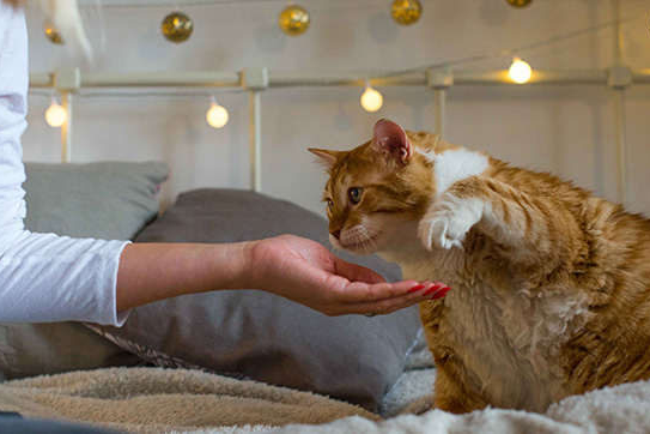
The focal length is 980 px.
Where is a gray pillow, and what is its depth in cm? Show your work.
Location: (265, 314)
Edge pixels: (135, 240), (401, 369)
Span in pixels = sqrt((401 - 135)**2 + (369 - 240)**2) = 296 px
Actual span ~ 34.0 cm
Distance from the camera = focal length * actual span / span in pixels = 980 * 34.0 / 296 = 112.6 cm
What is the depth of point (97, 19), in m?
1.518
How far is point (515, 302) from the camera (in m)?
0.905
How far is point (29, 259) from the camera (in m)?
0.907
